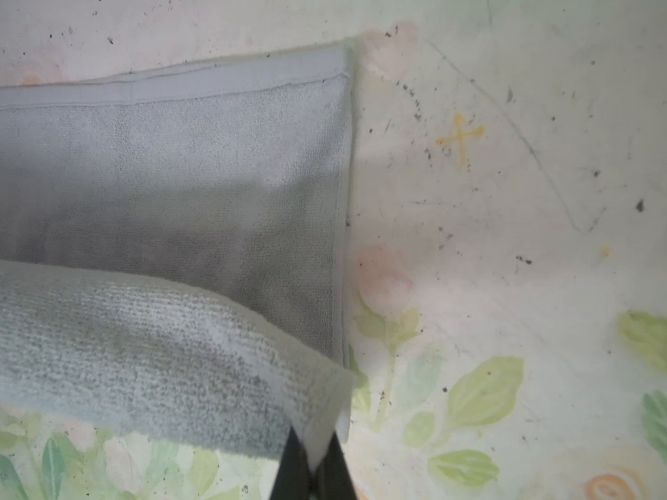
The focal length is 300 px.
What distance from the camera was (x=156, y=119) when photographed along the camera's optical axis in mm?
211

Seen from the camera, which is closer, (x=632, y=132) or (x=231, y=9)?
(x=632, y=132)

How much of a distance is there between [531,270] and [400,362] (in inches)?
3.55

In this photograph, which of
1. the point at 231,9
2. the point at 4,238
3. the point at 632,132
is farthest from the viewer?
the point at 4,238

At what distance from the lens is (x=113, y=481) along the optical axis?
0.736ft

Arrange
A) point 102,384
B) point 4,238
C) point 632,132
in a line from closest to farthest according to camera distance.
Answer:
1. point 102,384
2. point 632,132
3. point 4,238

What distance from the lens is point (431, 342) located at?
0.610 ft

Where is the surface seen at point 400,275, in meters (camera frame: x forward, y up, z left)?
(0.188, -0.015, -0.041)

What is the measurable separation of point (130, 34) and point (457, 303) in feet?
0.939

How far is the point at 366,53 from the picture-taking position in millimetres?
189

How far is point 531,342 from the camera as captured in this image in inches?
7.00

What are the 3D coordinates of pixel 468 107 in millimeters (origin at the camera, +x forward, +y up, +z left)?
(181, 76, -77)

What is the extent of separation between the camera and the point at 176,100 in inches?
8.21

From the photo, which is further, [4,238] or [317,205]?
[4,238]

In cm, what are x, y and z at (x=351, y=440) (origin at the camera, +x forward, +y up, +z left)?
(19.4, -11.8, -1.1)

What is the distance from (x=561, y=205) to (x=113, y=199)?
29.5cm

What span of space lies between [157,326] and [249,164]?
0.411ft

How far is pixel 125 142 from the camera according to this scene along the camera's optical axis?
0.215 meters

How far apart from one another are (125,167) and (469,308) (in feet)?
0.838

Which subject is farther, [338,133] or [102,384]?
[338,133]

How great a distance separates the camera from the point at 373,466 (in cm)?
19.2

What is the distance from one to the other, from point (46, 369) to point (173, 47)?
0.674 ft

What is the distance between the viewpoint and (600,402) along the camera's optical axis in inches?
6.81
